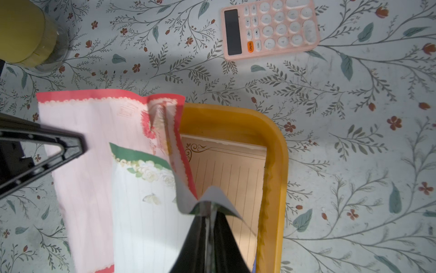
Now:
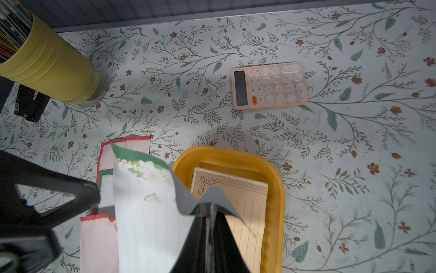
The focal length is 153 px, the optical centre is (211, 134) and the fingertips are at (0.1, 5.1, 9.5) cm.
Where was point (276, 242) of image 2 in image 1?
[277, 213]
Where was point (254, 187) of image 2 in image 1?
[250, 152]
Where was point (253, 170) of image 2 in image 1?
[249, 132]
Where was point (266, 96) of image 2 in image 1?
[264, 41]
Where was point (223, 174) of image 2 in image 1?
[213, 140]
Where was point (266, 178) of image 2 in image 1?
[265, 140]
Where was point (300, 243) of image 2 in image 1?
[302, 212]
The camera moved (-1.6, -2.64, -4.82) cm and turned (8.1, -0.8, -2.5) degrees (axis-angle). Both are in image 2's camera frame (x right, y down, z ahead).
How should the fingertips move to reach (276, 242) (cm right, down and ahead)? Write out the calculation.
Same point in image 1: (277, 213)
Lens distortion: small
With the camera's turn undone = (277, 213) rotated by (-8.1, 0.8, 2.5) degrees = (281, 247)
Disparity in x = 281 - 276 = 5 px, too small to triangulate
Depth by eye ~ 19.4 cm
Right of the camera ~ 8.3 cm
Down from the camera ~ 12.8 cm
Offset = (right, down, depth) - fingertips = (8.3, 12.8, 19.4) - (0.1, 5.1, 9.5) = (8.2, 7.7, 9.9) cm
Would closing now pinch that exact spot? no
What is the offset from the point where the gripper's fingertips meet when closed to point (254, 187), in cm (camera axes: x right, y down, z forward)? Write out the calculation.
Same point in image 1: (250, 152)
Lens distortion: small, but non-square pixels can throw off triangulation
Depth by eye ~ 25.4 cm
Right of the camera ~ 7.1 cm
Down from the camera ~ 8.2 cm
Offset = (right, down, depth) - fingertips = (7.1, 8.2, 25.4) - (0.1, 5.1, 9.5) = (7.0, 3.1, 15.9) cm
Would closing now pinch that exact spot? no
